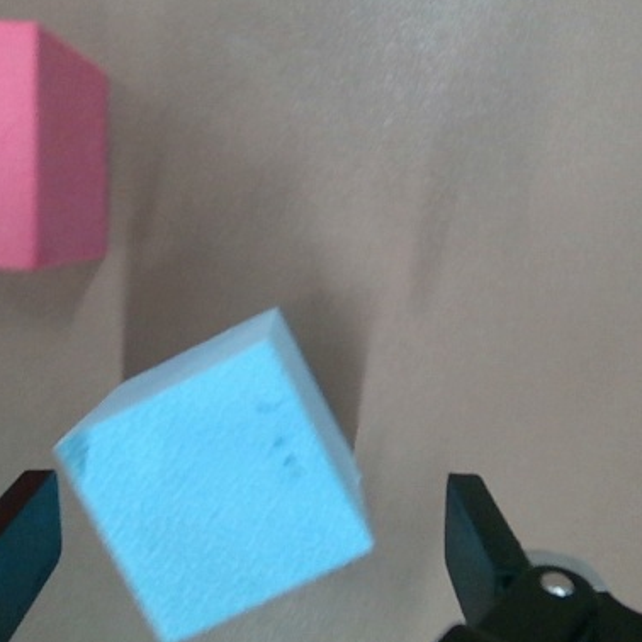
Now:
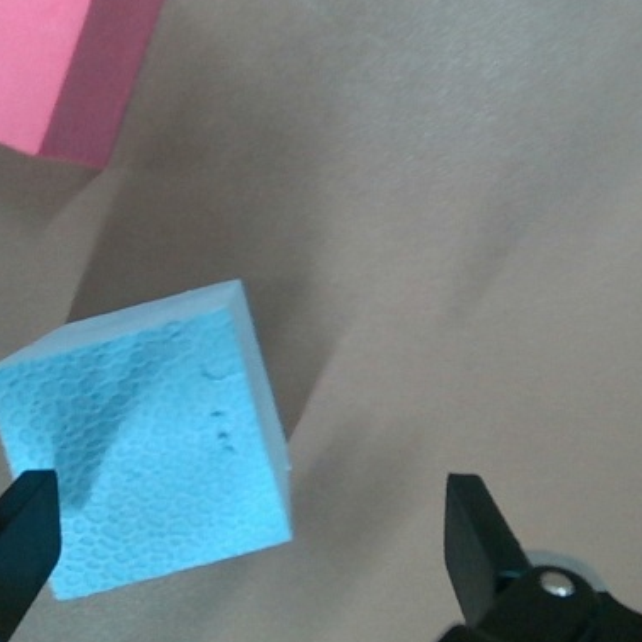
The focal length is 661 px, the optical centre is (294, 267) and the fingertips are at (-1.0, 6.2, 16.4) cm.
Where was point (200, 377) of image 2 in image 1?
[257, 412]
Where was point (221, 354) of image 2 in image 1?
[272, 384]
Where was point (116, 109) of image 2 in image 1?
[98, 198]
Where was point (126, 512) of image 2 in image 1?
[212, 551]
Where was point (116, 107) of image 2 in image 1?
[97, 196]
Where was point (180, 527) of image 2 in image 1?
[265, 557]
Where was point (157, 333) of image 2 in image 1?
[208, 378]
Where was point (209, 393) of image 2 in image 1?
[268, 424]
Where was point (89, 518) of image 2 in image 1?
[179, 564]
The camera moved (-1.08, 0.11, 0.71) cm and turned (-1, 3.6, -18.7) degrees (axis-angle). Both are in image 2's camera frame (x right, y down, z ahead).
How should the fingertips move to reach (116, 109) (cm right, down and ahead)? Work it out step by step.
Same point in image 1: (98, 198)
Lens distortion: small
With the camera's turn undone = (98, 198) rotated by (1, -3.6, 18.7) degrees = (87, 118)
Shift in x = 87 − 116 = -29 px
Pixels from centre = 87 − 294 = -207 px
Depth = (focal length × move right − pixels from centre × move ahead) / shift = (661 × (-1.08) − (-207) × 0.71) / (-29) = (-713.88 − (-146.97)) / (-29) = -566.91 / (-29) = 19.5 cm
Right of the camera = (x − centre x) × depth / focal length = (116 − 294) × 19.5 / 661 = -5.3 cm
Down from the camera = (y − centre y) × depth / focal length = (109 − 267) × 19.5 / 661 = -4.7 cm
From the fingertips = (right, down, depth) − fingertips = (-5.3, -4.7, 19.5) − (-1.0, 6.2, 16.4) = (-4.3, -10.9, 3.1) cm
If I closed now, would that point be between the fingertips? no
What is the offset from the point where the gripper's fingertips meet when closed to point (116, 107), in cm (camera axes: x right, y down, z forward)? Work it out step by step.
Same point in image 1: (97, 196)
Lens distortion: small
With the camera's turn undone = (97, 196) rotated by (1, -3.6, 18.7) degrees = (87, 115)
Shift in x = 87 − 116 = -29 px
Pixels from centre = 87 − 294 = -207 px
Depth = (focal length × move right − pixels from centre × move ahead) / shift = (661 × (-1.08) − (-207) × 0.71) / (-29) = (-713.88 − (-146.97)) / (-29) = -566.91 / (-29) = 19.5 cm
Right of the camera = (x − centre x) × depth / focal length = (116 − 294) × 19.5 / 661 = -5.3 cm
Down from the camera = (y − centre y) × depth / focal length = (107 − 267) × 19.5 / 661 = -4.7 cm
From the fingertips = (right, down, depth) − fingertips = (-5.3, -4.7, 19.5) − (-1.0, 6.2, 16.4) = (-4.3, -10.9, 3.1) cm
If I closed now, would that point be between the fingertips? no
